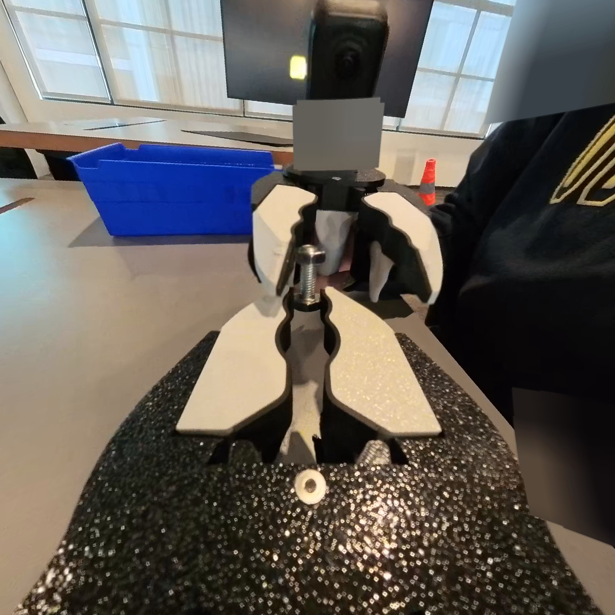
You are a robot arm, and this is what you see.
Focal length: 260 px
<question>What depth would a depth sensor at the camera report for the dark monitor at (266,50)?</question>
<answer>It's 205.1 centimetres away.</answer>
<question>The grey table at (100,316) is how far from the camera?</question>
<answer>It's about 24.8 centimetres away.</answer>
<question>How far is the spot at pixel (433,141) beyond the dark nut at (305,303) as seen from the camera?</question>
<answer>Approximately 361.8 centimetres.</answer>
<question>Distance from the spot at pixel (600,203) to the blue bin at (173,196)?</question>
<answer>Roughly 44.3 centimetres in a straight line.</answer>
